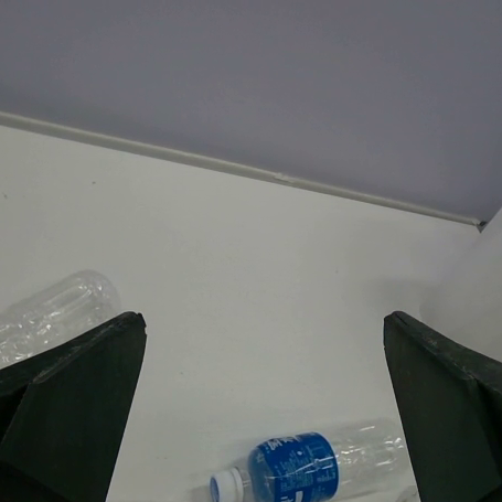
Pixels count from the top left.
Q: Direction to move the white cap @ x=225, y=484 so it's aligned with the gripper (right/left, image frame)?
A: right
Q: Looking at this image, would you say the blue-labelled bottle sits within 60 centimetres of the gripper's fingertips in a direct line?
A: Yes.
